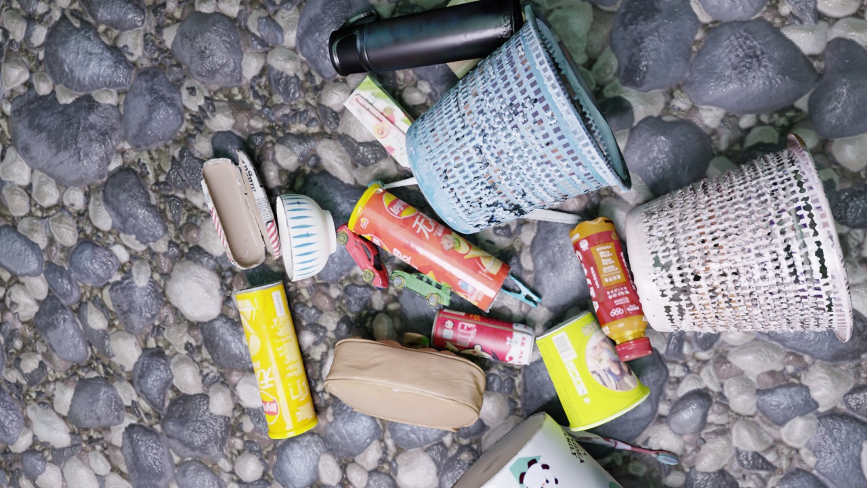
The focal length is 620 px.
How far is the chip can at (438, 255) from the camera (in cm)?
81.8
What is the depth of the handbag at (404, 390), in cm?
82.1
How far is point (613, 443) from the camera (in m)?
0.82
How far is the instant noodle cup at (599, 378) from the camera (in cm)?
78.8
